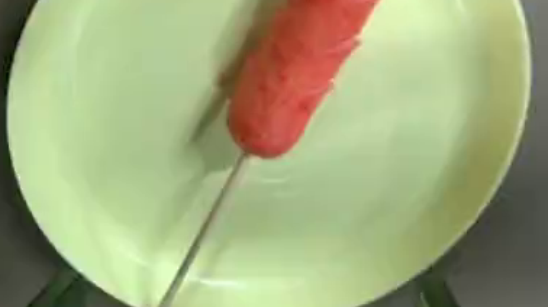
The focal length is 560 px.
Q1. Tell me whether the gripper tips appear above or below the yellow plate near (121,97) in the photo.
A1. Below.

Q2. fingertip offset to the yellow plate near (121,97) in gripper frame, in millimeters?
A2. Left: 48 millimeters / up: 48 millimeters / forward: 42 millimeters.

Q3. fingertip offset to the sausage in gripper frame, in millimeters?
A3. Right: 20 millimeters / up: 74 millimeters / forward: 21 millimeters.

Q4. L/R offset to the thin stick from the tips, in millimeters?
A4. Left: 25 millimeters.

